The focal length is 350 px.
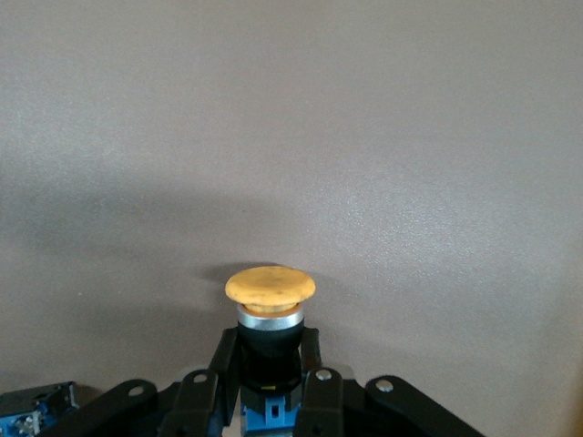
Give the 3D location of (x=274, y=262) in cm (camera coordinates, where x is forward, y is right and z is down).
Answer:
(18.1, -1.0, 2.2)

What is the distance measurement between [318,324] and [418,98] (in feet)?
0.430

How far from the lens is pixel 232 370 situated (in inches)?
5.34

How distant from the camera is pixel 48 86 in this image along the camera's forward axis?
0.173 meters

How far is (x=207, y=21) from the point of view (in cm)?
17.9

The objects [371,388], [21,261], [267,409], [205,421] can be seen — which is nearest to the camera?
[205,421]

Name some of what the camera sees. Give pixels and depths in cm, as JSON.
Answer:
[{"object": "yellow-capped button", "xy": [271, 305], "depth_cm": 14.0}]

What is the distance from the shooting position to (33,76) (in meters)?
0.172

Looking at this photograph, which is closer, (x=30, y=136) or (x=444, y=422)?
(x=444, y=422)

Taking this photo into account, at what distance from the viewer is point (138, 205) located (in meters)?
0.176

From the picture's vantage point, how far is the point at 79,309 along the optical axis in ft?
0.569

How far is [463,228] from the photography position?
18.9 centimetres

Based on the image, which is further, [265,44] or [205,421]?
[265,44]

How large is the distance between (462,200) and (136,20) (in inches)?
7.61

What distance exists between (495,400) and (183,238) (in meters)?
0.188

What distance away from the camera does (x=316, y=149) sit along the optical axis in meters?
0.183

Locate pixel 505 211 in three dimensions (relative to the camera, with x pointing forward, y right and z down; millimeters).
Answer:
(191, 116, -5)

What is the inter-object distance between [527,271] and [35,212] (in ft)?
0.850
